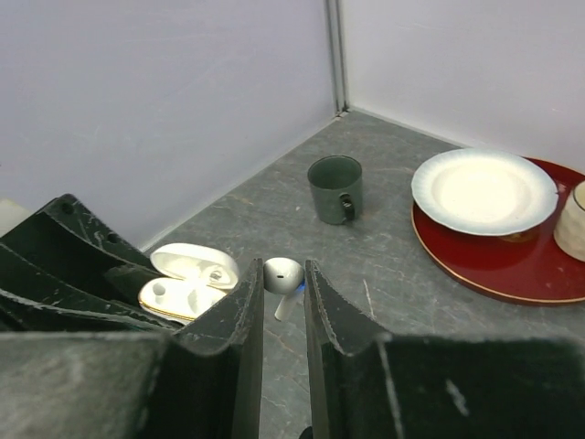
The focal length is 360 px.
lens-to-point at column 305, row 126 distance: 91 cm
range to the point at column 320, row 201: 60 cm
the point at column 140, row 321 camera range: 19 cm
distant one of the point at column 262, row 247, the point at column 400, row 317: the point at column 262, row 247
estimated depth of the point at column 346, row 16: 78 cm
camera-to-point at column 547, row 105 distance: 58 cm
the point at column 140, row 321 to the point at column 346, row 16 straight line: 80 cm
